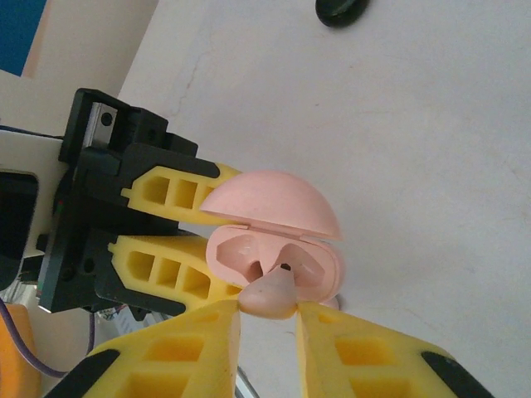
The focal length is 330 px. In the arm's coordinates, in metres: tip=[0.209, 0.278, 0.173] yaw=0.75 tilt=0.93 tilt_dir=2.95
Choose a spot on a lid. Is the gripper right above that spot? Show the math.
Lid: pixel (271, 201)
Spot straight below the gripper: (268, 315)
Gap right in the picture ≈ 0.005 m
Gap up in the picture ≈ 0.032 m
Picture right, in the arm's axes = (cos(yaw), sin(yaw)) = (cos(0.75), sin(0.75)) = (0.732, 0.682)
Picture up, in the arm's axes = (-sin(yaw), cos(yaw)) = (-0.682, 0.732)
Move = gap right × picture right + gap up × picture up = 0.005 × (0.732, 0.682) + 0.032 × (-0.682, 0.732) = (-0.018, 0.027) m
Target = tip + move = (0.209, 0.278) + (-0.018, 0.027) = (0.191, 0.305) m
Length of the move = √((-0.018)² + 0.027²) = 0.032 m
Lined up (within 0.02 m)? 0.032 ≥ 0.02, so no
